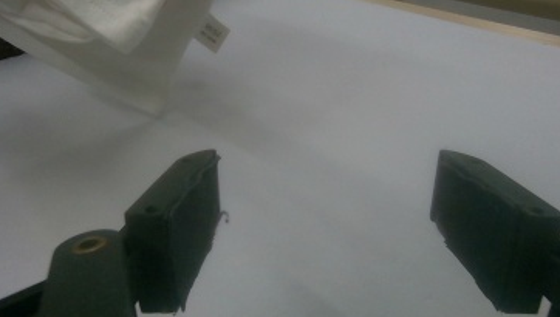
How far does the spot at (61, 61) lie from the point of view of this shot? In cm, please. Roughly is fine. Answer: 21 centimeters
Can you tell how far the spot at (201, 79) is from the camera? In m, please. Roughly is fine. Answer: 0.29 meters
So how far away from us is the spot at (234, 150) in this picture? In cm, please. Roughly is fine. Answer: 22 centimeters
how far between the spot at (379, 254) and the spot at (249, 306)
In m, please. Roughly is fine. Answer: 0.07 meters
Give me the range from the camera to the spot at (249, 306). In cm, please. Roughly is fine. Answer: 15 centimeters
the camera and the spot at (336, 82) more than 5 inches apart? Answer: yes
